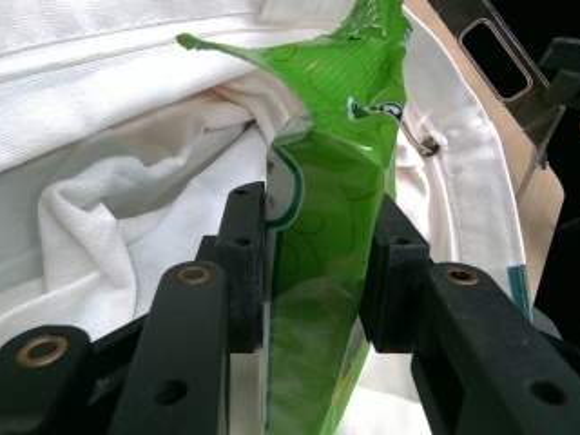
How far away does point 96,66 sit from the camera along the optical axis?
0.131 meters

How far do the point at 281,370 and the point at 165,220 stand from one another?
9.8 centimetres

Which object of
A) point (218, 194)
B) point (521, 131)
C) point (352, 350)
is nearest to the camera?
point (352, 350)

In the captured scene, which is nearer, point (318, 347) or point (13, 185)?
point (318, 347)

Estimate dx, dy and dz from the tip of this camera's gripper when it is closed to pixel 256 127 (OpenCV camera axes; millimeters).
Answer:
(-26, -51, 103)

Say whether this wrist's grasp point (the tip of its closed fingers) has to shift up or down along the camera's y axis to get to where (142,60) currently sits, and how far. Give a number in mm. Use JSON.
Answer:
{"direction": "up", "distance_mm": 59}

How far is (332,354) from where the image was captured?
0.096m

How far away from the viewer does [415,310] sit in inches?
3.29

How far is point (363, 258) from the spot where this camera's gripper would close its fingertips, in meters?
0.032

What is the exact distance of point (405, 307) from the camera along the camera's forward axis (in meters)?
0.085

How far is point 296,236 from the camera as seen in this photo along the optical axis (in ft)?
0.269

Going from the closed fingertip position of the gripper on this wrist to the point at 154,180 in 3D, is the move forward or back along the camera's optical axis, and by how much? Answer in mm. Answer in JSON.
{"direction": "forward", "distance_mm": 57}

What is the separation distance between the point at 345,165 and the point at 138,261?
118 millimetres

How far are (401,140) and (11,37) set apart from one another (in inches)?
6.30

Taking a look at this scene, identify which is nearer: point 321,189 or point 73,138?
point 321,189

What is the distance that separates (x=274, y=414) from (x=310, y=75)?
0.095 metres

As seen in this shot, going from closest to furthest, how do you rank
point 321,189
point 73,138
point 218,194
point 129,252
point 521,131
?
point 321,189 < point 73,138 < point 129,252 < point 218,194 < point 521,131

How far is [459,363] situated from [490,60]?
49.7 cm

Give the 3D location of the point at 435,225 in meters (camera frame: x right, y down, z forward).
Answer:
(0.073, 0.004, 0.199)

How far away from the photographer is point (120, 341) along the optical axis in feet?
0.222

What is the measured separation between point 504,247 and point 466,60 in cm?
39.7

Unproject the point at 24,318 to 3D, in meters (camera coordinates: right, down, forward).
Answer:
(-0.085, 0.032, 0.123)

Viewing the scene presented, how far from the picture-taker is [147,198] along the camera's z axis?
17.0cm

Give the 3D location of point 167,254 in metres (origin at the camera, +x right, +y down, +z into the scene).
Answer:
(-0.053, 0.016, 0.170)

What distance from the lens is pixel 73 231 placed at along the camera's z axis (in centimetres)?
13.9

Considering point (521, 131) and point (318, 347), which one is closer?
point (318, 347)

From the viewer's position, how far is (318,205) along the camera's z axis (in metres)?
0.078
